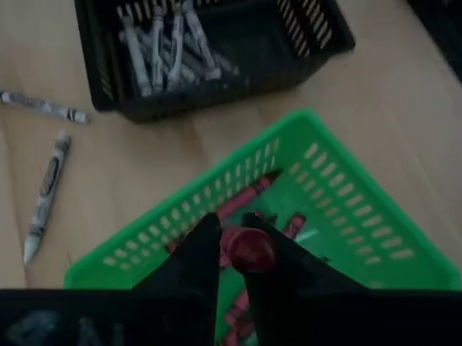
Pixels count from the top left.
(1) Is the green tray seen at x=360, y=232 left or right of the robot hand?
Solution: right
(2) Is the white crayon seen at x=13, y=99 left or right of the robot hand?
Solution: left
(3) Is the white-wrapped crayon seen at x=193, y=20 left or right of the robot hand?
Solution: left
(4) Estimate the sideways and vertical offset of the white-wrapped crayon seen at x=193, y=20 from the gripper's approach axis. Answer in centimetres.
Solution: 1.7 centimetres to the left and 8.4 centimetres up
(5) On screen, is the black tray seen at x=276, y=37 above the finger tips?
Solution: yes
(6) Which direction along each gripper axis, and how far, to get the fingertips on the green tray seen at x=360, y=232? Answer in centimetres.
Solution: 8.0 centimetres to the right, 3.6 centimetres down and 6.1 centimetres forward
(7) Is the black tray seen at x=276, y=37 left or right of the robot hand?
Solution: right
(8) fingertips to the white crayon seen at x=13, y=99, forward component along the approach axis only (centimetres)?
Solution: 14.1 centimetres
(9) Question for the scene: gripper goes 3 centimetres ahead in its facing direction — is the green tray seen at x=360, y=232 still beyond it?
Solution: yes
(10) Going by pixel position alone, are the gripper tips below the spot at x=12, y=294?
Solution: no
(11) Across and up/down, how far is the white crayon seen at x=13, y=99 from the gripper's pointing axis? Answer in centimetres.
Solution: 15.3 centimetres to the left and 3.0 centimetres up
